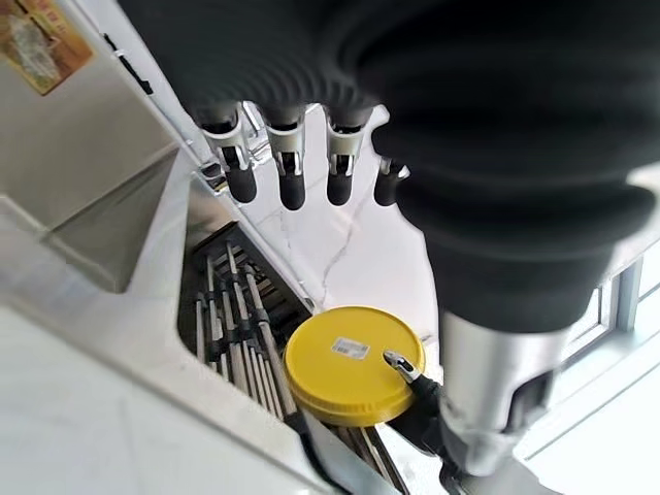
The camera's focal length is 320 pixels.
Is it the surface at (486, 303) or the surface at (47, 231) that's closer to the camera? the surface at (486, 303)
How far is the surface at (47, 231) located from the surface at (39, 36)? roughly 8.3 inches
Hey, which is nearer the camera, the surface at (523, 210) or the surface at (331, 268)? the surface at (523, 210)
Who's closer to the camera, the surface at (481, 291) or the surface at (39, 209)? the surface at (481, 291)
